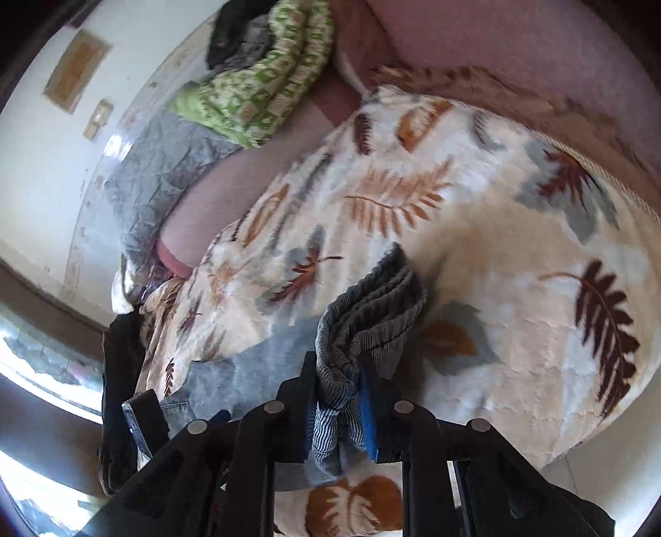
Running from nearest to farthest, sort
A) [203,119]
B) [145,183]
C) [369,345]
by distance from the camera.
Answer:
[369,345] → [203,119] → [145,183]

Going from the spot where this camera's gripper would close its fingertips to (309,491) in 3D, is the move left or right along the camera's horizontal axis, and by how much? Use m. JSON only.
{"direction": "left", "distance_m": 0.026}

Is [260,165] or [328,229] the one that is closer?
[328,229]

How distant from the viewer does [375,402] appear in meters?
0.078

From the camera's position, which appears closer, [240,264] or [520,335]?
[520,335]

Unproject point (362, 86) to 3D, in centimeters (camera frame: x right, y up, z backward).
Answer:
(7.5, 53.8, -50.4)

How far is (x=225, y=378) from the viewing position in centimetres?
33.8

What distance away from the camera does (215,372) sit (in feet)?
1.167

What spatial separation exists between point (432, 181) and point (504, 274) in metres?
0.159

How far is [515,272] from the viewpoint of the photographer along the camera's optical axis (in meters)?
0.169

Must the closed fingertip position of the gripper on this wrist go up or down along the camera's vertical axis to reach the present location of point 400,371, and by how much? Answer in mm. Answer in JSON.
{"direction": "down", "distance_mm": 31}

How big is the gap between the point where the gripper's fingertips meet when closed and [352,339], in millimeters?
14

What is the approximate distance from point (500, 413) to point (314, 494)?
0.606 feet

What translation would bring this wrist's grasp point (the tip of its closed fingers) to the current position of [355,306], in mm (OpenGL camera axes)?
(11, 27, -15)

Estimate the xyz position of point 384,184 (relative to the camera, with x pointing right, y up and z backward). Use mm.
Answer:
(70, 149, -326)

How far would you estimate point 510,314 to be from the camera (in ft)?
0.521

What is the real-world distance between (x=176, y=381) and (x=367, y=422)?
1.861ft

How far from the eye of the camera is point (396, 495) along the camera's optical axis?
0.153 meters

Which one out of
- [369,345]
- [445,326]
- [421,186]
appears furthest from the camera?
[421,186]

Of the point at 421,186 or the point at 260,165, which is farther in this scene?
the point at 260,165

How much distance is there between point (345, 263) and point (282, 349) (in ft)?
0.409

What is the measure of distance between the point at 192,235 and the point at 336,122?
0.528 metres

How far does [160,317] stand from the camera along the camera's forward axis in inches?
26.83

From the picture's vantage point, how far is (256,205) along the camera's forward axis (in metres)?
0.615

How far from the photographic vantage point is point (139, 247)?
660mm

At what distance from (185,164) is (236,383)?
1.908 feet

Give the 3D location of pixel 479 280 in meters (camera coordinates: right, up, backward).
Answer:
(0.121, 0.009, -0.188)
